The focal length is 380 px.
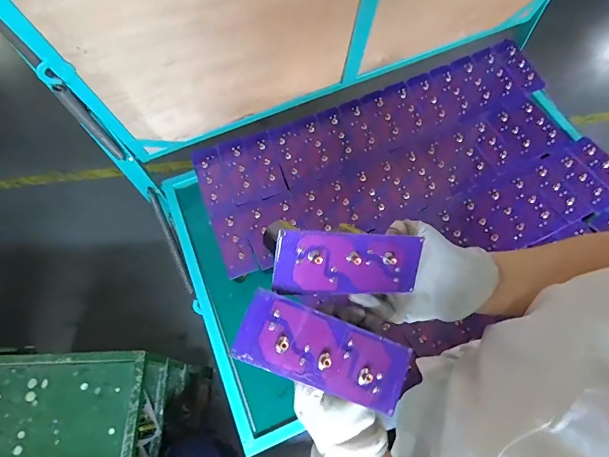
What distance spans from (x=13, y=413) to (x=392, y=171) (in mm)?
919

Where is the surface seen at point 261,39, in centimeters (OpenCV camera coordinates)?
(-6.4, -27.8, 56.5)

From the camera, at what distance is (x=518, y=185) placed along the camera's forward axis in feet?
2.417

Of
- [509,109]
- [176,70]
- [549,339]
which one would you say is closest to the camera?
[549,339]

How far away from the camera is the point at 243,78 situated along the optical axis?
61.1cm

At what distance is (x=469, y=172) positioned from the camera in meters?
0.753

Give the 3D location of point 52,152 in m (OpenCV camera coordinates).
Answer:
(-1.464, -0.443, 2.227)

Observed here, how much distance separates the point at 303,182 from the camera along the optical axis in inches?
29.84

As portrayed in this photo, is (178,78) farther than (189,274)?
No

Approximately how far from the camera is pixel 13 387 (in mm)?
812

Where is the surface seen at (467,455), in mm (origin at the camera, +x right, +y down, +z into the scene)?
(102, 142, 241)

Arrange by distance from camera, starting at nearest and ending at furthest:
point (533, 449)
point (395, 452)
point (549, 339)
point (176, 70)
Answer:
point (533, 449) < point (549, 339) < point (395, 452) < point (176, 70)

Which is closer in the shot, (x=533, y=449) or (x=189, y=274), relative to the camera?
(x=533, y=449)

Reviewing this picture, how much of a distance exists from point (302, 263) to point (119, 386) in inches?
26.87

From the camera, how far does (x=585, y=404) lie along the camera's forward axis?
199mm

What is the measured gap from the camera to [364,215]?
28.46 inches

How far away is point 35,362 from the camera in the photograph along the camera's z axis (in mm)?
823

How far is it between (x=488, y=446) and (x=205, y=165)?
2.207 ft

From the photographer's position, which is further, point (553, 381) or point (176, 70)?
point (176, 70)

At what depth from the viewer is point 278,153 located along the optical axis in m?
0.776

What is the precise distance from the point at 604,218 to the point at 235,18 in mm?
706

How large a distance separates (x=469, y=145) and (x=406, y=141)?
12.5 centimetres

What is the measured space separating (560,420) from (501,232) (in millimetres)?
547
